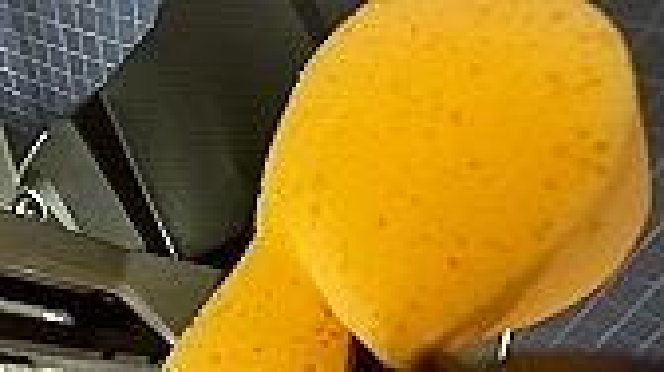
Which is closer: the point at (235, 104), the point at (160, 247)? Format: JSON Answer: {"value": "point at (235, 104)"}
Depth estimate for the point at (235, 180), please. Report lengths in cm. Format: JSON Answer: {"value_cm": 34.5}
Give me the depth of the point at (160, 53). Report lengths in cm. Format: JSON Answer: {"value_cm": 35.1}
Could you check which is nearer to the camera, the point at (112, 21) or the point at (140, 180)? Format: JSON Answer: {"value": "point at (140, 180)"}
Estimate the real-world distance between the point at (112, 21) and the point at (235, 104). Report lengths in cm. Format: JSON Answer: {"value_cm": 54.6}
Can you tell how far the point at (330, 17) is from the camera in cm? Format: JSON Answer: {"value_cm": 22.1}
